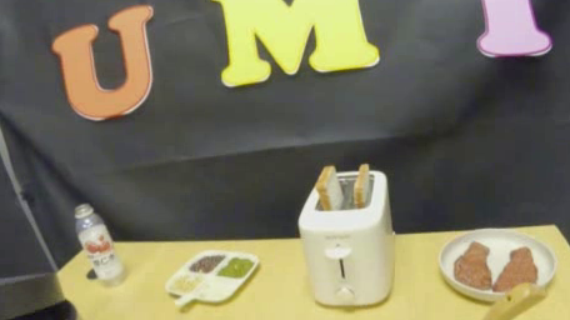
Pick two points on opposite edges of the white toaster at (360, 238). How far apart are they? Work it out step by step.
Real size ≈ 12.9 cm
Opposite edges: (303, 245), (393, 235)
Size in pixels = √((393 − 303)² + (245 − 235)²) = 91 px
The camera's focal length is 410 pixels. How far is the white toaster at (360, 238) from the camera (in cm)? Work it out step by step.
Distance = focal length × real size / size in pixels = 410 × 12.9 / 91 = 58.1 cm
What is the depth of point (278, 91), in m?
0.848
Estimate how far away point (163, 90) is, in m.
0.864
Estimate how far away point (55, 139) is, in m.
0.903
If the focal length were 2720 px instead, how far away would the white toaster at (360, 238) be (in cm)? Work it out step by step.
Distance = focal length × real size / size in pixels = 2720 × 12.9 / 91 = 385.6 cm
